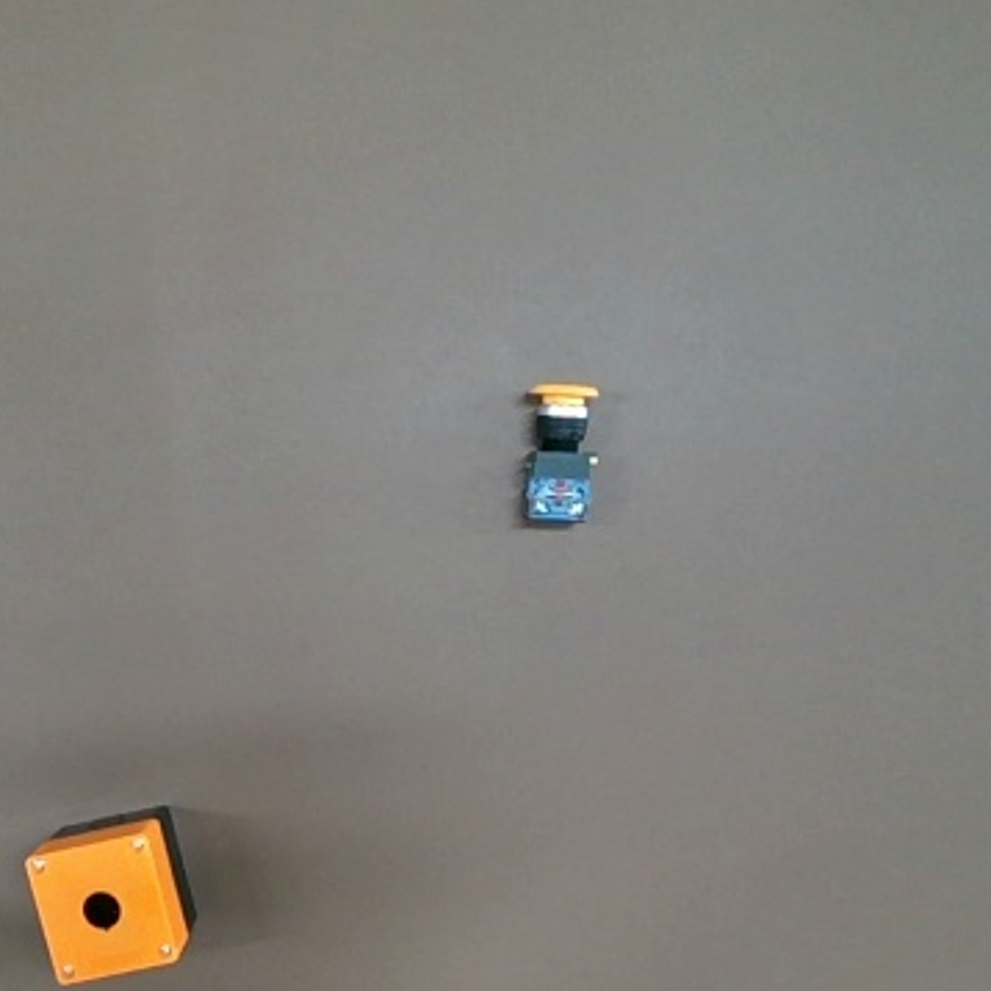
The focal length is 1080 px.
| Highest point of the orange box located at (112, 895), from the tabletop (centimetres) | 6.3 |
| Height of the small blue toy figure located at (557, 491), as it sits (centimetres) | 2.4 |
